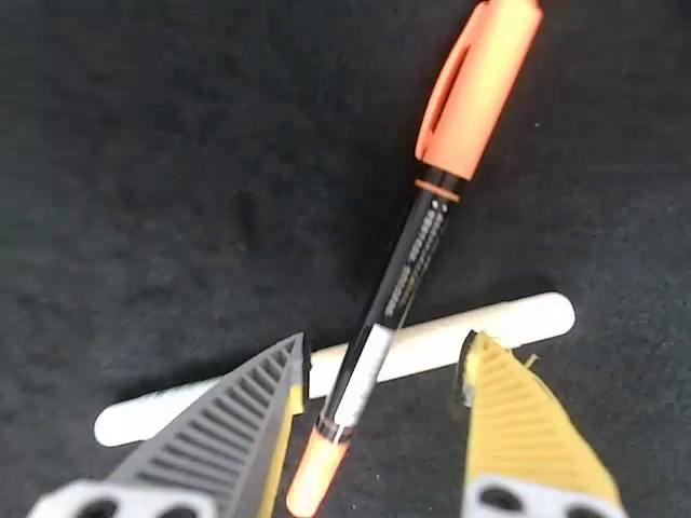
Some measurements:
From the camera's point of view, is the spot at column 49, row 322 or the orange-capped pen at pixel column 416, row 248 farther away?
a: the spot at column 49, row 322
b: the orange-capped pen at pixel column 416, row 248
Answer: a
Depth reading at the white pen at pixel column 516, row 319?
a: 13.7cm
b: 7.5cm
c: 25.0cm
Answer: a
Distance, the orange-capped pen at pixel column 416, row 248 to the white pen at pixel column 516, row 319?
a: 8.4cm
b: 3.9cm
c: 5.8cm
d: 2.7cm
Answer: b
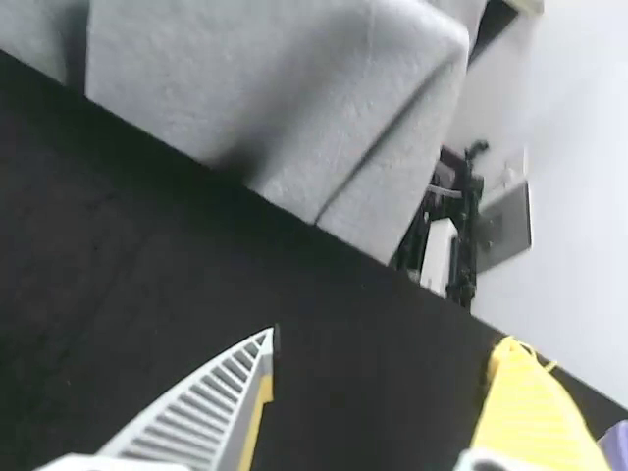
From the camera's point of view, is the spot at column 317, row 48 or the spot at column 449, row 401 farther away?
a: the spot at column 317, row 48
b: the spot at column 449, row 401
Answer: b
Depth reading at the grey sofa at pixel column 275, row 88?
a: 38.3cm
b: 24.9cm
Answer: a
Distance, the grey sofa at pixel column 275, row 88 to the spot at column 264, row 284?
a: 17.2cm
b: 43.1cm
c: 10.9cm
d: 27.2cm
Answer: a
